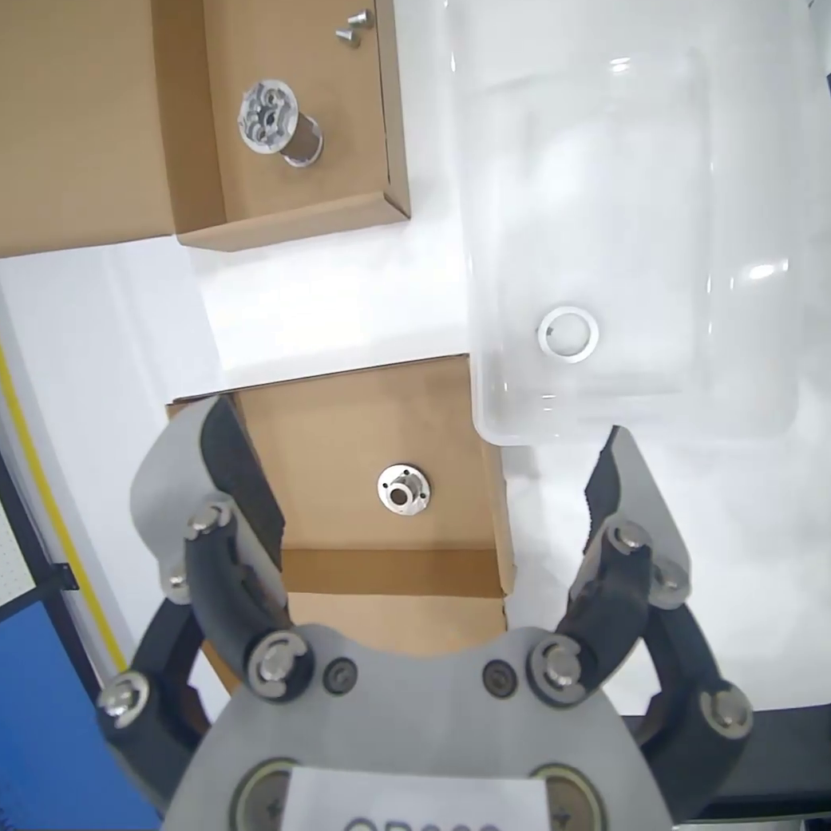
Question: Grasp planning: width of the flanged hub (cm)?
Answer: 5.6 cm.

